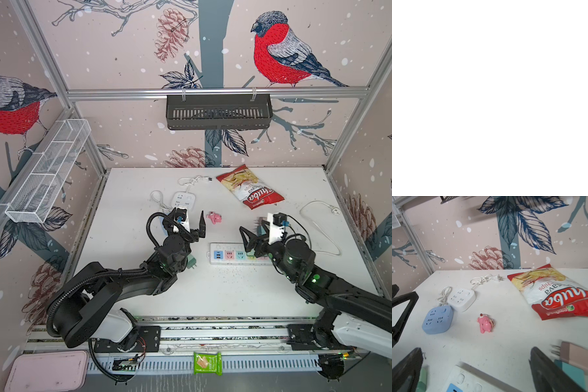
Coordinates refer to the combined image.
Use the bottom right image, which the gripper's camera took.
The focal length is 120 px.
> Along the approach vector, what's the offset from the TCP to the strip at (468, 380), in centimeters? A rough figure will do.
About 7 centimeters
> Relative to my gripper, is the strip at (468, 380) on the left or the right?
Left
